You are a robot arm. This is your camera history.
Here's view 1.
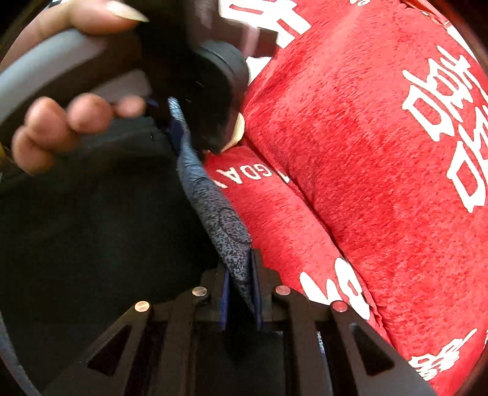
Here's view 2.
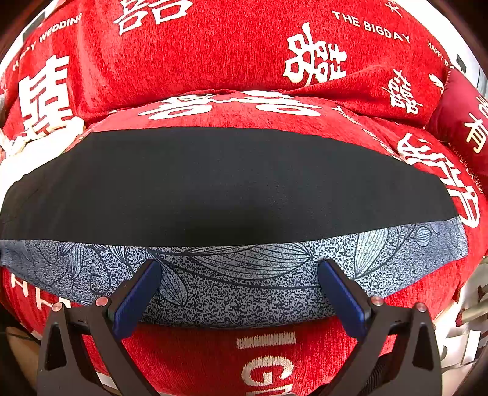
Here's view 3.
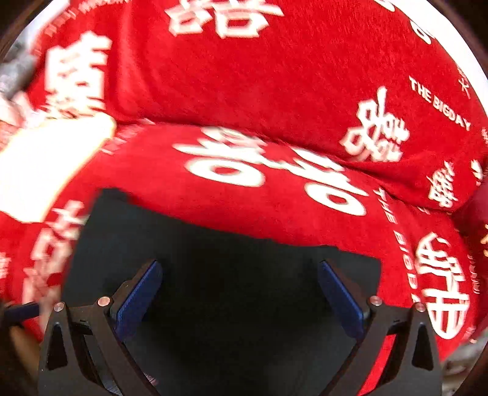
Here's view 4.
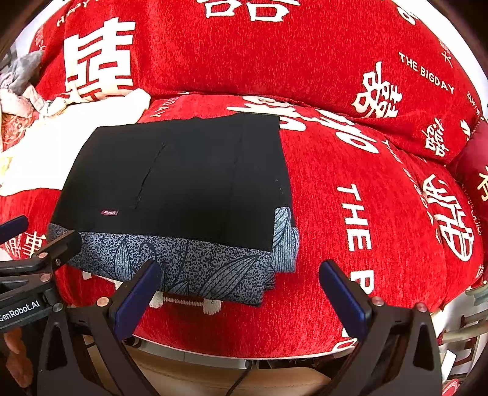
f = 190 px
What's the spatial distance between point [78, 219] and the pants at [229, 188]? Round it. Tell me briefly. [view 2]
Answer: approx 14 centimetres
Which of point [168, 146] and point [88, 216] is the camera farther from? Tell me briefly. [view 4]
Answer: I think point [168, 146].
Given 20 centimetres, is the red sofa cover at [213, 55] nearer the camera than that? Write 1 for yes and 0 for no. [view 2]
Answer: 0
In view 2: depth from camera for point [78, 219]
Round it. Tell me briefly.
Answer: The depth is 12 centimetres.
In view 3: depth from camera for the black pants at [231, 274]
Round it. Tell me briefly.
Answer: About 13 centimetres from the camera.
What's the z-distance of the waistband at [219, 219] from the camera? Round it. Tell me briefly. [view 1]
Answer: I'd estimate 12 centimetres.
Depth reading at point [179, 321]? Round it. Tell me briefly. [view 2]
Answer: Maybe 10 centimetres.
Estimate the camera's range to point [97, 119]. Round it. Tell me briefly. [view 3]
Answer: It's 35 centimetres away.
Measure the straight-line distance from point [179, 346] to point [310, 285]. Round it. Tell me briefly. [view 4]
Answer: 17 centimetres or so.
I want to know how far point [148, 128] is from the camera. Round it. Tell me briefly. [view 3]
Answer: Approximately 38 centimetres.
